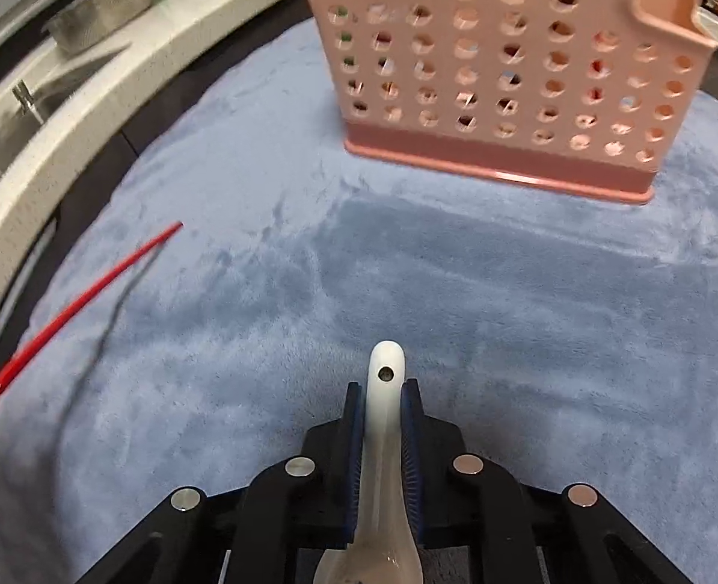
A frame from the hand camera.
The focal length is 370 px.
The estimated depth of the surface at 186,280 from the camera is 178 millimeters.
Seen from the camera, the surface at 545,303 lies at a depth of 141 millimeters.
The 3D distance between the surface at 186,280 and the surface at 208,148 comes to 116 millimeters.
Between the surface at 208,148 and the surface at 217,43, the nearer to the camera turns out to be the surface at 208,148.
Straight-line distance, the surface at 489,168 to the surface at 639,73: 95 millimeters.
From the viewpoint, the surface at 499,164 is farther than the surface at 639,73 by approximately 75 millimeters.
The surface at 489,168 appears at a camera distance of 179 millimeters.
